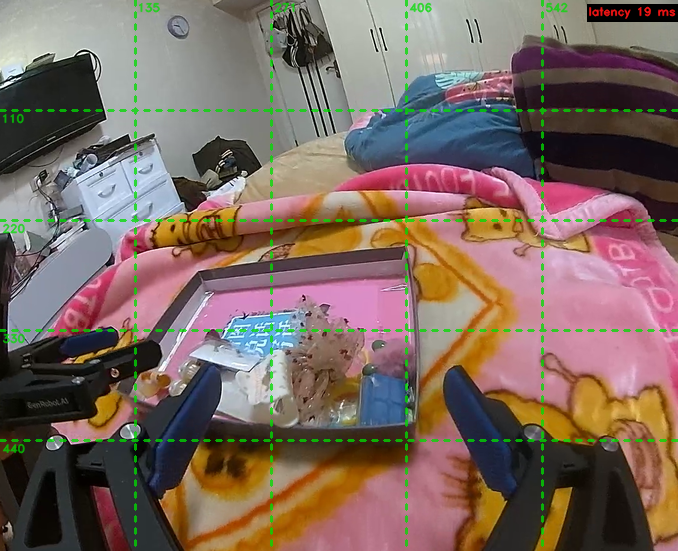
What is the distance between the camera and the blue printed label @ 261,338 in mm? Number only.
323
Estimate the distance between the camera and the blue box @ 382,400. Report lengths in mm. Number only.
205
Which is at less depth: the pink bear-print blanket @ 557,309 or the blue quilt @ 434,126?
pink bear-print blanket
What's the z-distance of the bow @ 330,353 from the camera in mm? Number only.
224
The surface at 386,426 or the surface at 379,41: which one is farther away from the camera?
surface at 379,41
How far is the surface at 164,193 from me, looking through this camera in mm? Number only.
1426
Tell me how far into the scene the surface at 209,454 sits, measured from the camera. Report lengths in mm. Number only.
213
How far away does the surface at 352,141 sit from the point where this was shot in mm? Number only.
830
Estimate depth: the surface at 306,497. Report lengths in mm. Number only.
174
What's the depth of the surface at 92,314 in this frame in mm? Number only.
417
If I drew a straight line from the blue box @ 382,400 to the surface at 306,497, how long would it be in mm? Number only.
93
